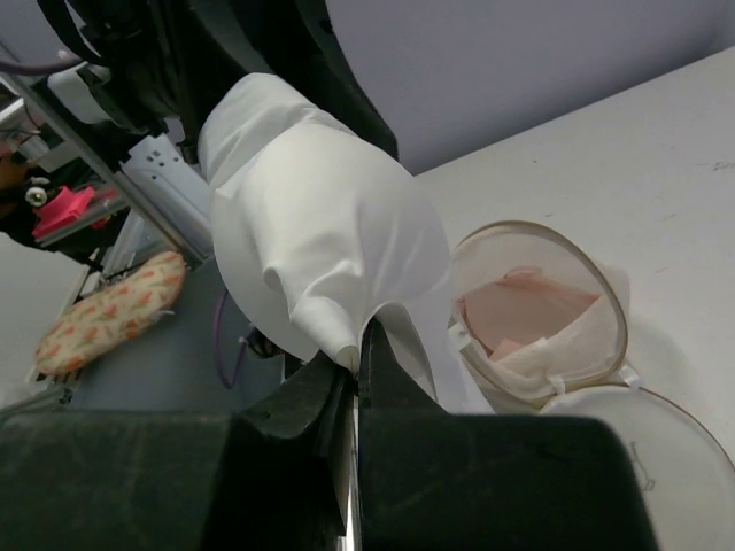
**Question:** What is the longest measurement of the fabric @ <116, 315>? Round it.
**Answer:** 31 cm

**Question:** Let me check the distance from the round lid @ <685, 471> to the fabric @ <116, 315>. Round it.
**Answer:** 84 cm

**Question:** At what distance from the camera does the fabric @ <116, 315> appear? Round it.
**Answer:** 79 cm

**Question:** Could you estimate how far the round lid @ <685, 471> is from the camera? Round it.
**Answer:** 37 cm

